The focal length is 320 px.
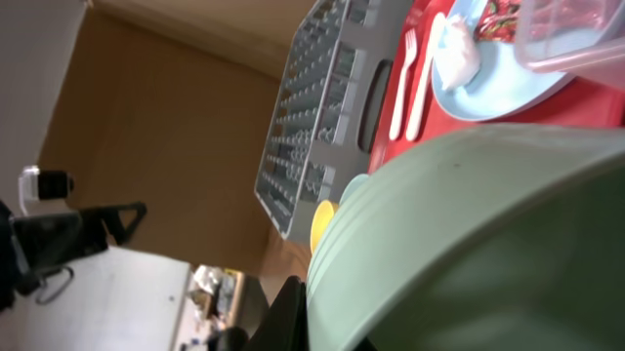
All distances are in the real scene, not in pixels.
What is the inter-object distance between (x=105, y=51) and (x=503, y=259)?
44.63 inches

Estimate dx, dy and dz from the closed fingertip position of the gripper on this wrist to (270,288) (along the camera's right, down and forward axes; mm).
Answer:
(-109, 288, 802)

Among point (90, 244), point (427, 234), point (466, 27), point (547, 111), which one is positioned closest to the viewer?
point (427, 234)

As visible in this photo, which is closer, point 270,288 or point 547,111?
point 547,111

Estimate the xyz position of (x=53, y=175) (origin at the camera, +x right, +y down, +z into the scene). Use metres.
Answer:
(-0.344, 0.001, 0.421)

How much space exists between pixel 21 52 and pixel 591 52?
2533 millimetres

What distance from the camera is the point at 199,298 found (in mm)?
2204

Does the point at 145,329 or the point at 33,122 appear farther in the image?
the point at 145,329

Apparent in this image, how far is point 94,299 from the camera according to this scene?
7.438 feet

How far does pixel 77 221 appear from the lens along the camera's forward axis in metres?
0.389

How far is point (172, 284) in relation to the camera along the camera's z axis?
7.874 ft

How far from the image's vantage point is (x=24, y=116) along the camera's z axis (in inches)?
72.34

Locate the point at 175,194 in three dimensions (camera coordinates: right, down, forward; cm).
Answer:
(-42.9, 6.4, 101.0)

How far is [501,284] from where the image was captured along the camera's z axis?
123 mm

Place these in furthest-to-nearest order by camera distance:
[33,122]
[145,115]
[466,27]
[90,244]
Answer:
[33,122] → [145,115] → [90,244] → [466,27]

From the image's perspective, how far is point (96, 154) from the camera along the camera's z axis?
93.6 cm

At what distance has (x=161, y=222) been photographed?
1002 millimetres

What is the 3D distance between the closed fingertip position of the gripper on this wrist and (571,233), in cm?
9.3

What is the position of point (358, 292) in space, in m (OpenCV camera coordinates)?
(0.010, 0.023, 0.063)

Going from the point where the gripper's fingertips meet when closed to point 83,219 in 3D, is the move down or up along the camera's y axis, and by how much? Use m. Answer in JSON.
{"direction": "down", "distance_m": 0.028}

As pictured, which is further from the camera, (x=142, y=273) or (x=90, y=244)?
(x=142, y=273)

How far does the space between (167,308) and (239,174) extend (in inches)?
74.11

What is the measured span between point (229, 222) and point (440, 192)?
1.049m

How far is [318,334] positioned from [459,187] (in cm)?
4.1

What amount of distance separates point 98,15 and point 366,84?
0.898m

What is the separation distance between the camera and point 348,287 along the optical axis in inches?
2.62

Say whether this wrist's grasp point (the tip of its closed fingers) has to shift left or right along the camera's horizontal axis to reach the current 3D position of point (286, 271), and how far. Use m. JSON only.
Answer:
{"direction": "left", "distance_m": 0.057}
